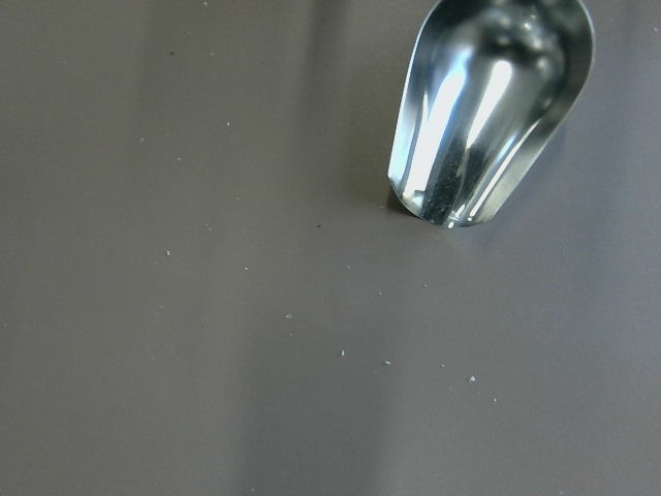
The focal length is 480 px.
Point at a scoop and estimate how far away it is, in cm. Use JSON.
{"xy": [492, 102], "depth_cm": 28.5}
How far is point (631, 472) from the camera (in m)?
0.27
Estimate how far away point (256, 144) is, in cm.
32.6
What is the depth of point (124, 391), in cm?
32.6
